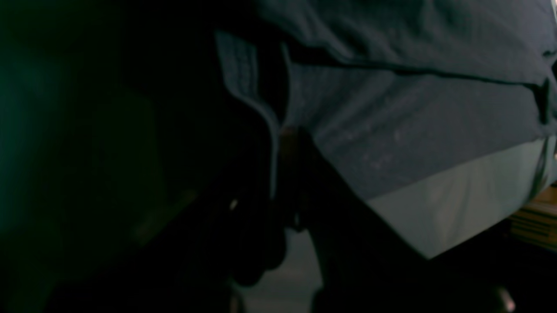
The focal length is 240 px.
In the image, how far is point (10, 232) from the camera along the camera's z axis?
0.08 metres

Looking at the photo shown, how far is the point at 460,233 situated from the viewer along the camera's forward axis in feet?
0.85

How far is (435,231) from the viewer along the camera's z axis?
231mm

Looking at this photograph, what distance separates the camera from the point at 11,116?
7.2 cm

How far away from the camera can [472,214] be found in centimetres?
26.3

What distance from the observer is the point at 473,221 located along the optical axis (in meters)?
0.27

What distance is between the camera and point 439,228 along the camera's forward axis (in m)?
0.23

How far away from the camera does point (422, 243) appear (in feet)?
0.73
